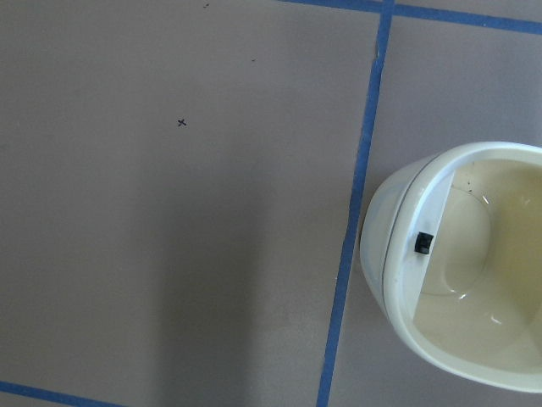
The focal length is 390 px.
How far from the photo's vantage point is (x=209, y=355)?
1.205 ft

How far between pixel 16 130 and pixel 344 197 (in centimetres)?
31.5

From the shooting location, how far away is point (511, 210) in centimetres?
32.8

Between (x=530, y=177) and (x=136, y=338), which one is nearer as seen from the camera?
(x=530, y=177)

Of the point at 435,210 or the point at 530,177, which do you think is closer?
the point at 435,210

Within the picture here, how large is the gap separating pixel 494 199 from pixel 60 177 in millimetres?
396

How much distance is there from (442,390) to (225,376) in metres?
0.199

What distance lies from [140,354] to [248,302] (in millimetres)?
115

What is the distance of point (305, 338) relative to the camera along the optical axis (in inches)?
14.23

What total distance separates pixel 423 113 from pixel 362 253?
138 mm

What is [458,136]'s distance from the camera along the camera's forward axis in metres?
0.348

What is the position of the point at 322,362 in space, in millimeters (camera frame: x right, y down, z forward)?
(46, 148, 361)

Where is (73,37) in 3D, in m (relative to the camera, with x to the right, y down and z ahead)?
(-0.185, -0.153, 0.364)

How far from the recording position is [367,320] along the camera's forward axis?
0.358 metres

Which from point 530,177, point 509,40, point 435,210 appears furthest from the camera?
point 509,40

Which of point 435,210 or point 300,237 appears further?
point 300,237

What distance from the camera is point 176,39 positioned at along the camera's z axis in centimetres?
35.9

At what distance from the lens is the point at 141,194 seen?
366mm

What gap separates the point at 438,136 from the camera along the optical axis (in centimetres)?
34.9

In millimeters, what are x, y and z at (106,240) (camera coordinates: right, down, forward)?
(-156, 36, 369)

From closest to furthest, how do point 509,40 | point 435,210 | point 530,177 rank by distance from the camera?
point 435,210 < point 530,177 < point 509,40

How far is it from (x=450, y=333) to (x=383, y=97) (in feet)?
0.669

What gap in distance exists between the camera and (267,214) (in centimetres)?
36.0
